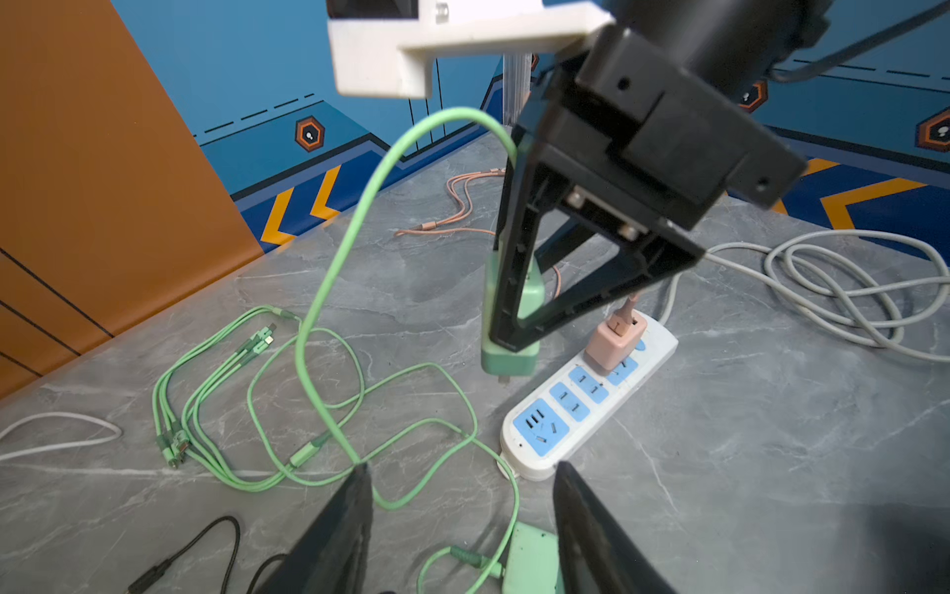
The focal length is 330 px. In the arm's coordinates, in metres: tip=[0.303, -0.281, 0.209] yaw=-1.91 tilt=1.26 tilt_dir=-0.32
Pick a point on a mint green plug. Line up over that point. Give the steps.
Mint green plug: pixel (502, 362)
Going straight down, the gripper lands at: (480, 575)
Error right in the picture ~ 0.016 m
Error up in the picture ~ 0.058 m
Picture right, in the arm's axes = (cos(yaw), sin(yaw)) = (cos(-1.91), sin(-1.91)) = (-0.333, -0.943)
Picture up, in the arm's axes = (-sin(yaw), cos(yaw)) = (0.943, -0.333)
Move = error right * picture right + error up * picture up = 0.016 * (-0.333, -0.943) + 0.058 * (0.943, -0.333) = (0.049, -0.034) m
New position = tip + move = (0.303, -0.281) + (0.049, -0.034) = (0.352, -0.315) m
Distance to move = sqrt(0.049**2 + (-0.034)**2) = 0.060 m
Lined up before moving (within 0.02 m)? 0.060 >= 0.02, so no
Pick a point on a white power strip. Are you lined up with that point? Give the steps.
White power strip: pixel (552, 421)
Going straight down, the gripper lands at: (480, 575)
Error right in the picture ~ 0.062 m
Error up in the picture ~ 0.092 m
Picture right, in the arm's axes = (cos(yaw), sin(yaw)) = (cos(-1.91), sin(-1.91)) = (-0.333, -0.943)
Picture up, in the arm's axes = (-sin(yaw), cos(yaw)) = (0.943, -0.333)
Move = error right * picture right + error up * picture up = 0.062 * (-0.333, -0.943) + 0.092 * (0.943, -0.333) = (0.066, -0.089) m
New position = tip + move = (0.303, -0.281) + (0.066, -0.089) = (0.369, -0.370) m
Distance to move = sqrt(0.066**2 + (-0.089)**2) = 0.111 m
Lined up (within 0.02 m)? 0.111 >= 0.02, so no
